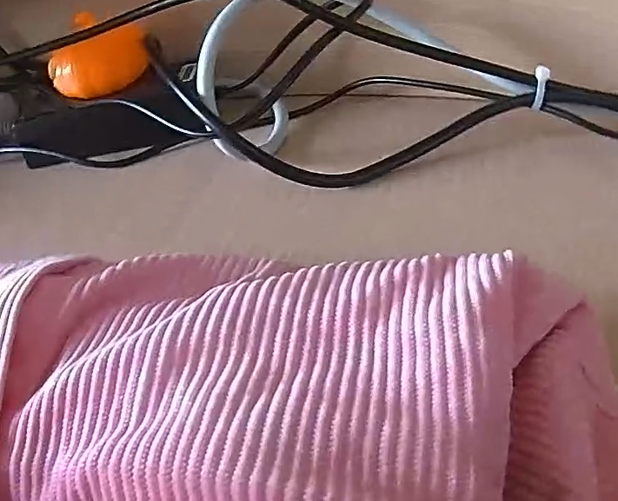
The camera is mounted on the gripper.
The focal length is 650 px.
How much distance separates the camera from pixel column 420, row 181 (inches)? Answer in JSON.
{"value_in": 11.3}
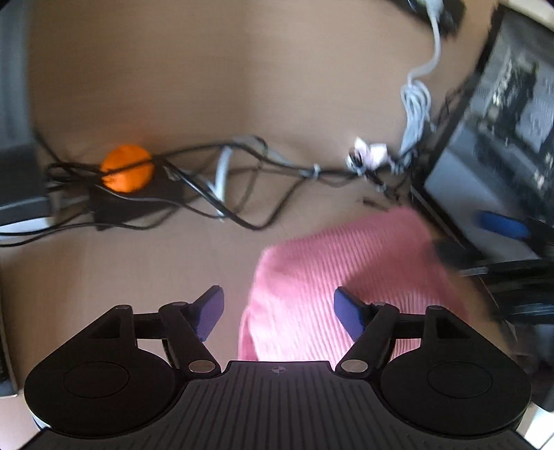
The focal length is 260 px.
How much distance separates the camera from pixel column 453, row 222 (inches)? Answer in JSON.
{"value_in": 13.8}
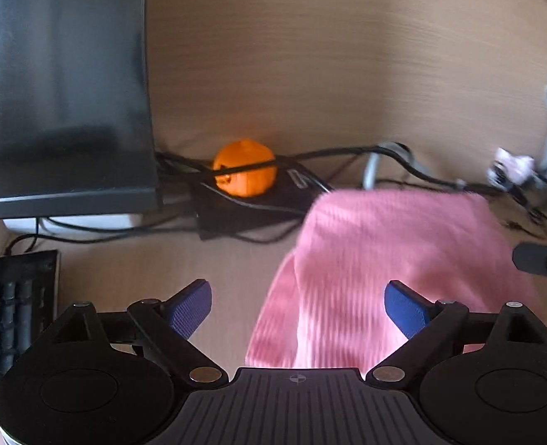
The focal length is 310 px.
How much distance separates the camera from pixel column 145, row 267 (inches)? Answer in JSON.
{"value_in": 9.8}
